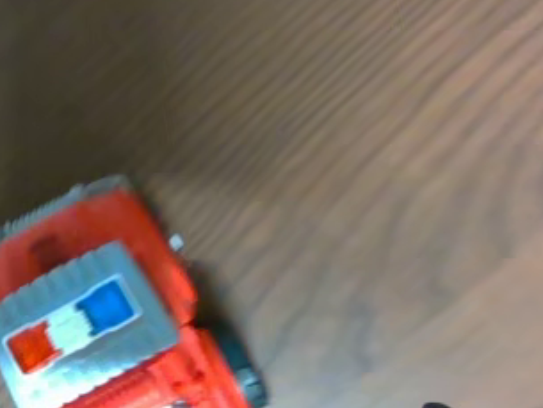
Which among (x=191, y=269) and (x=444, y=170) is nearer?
(x=191, y=269)

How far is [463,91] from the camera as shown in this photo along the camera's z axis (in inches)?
8.75

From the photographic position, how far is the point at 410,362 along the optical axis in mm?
211

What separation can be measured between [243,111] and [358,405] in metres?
0.110

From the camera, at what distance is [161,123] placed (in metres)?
0.198

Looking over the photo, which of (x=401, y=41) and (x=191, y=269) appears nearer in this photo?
(x=191, y=269)

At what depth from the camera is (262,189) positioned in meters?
0.204

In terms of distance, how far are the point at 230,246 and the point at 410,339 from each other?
71 millimetres

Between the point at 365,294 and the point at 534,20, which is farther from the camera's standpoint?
the point at 534,20

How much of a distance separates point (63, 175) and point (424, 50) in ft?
0.440

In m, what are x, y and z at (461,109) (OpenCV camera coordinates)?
(0.065, -0.033, 0.222)

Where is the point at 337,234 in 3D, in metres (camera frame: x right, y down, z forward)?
(0.022, 0.011, 0.209)

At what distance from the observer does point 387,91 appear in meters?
0.216

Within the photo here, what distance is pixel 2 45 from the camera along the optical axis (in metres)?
0.188

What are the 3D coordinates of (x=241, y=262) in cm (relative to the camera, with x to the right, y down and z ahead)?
(-1.1, 2.0, 20.1)

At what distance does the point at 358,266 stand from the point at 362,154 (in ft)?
0.128

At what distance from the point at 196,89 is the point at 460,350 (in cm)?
12.9

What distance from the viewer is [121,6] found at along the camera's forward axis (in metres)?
0.198

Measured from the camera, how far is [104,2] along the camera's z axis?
196 millimetres

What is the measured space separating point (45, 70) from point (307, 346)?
0.131 meters

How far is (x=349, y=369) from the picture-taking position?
0.677ft
